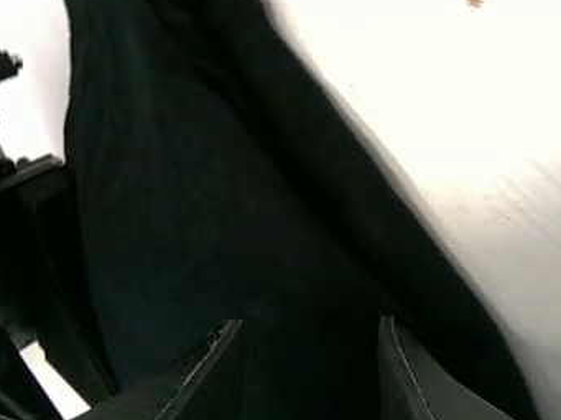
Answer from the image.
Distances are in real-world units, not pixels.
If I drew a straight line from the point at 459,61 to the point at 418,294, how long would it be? ~53 mm
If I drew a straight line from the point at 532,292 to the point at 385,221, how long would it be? ~40 mm
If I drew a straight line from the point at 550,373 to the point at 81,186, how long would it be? ~174 mm
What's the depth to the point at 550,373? ~123 mm
